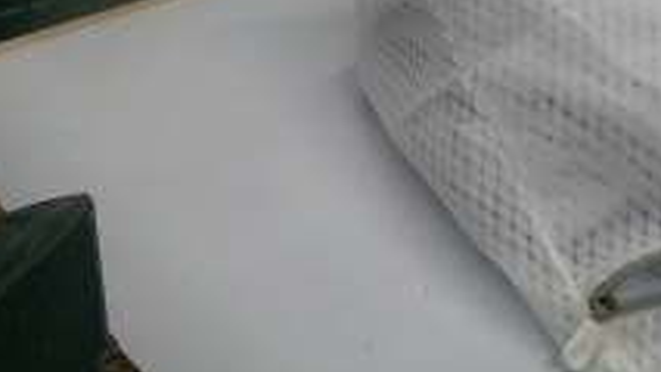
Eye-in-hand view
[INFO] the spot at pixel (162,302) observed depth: 272 mm.
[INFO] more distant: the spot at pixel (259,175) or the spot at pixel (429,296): The spot at pixel (259,175).
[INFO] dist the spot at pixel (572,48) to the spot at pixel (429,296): 113 mm.
